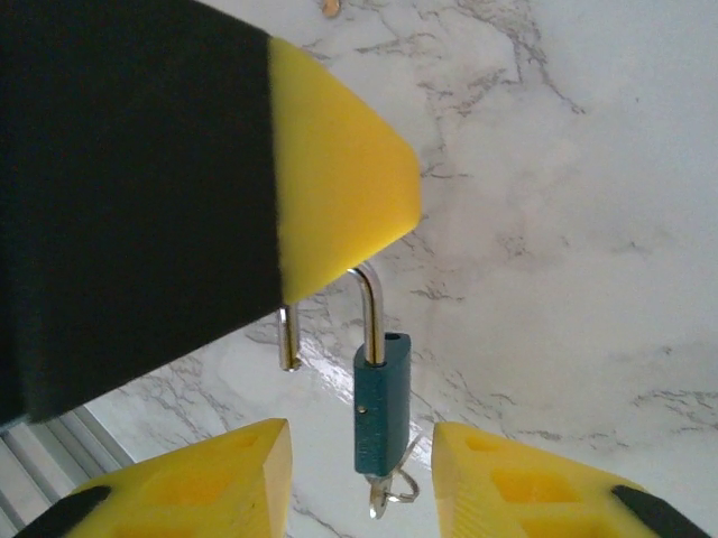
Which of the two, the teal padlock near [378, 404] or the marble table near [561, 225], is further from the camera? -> marble table
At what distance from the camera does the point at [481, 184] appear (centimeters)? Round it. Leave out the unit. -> 14
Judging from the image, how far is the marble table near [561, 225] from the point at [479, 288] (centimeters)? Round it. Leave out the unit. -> 3
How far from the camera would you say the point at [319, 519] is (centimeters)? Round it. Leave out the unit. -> 16
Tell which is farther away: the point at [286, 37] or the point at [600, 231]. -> point at [286, 37]
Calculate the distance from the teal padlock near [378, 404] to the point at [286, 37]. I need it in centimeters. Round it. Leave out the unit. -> 15
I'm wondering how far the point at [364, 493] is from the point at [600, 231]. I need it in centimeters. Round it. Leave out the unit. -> 12
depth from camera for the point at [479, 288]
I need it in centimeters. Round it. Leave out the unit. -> 14
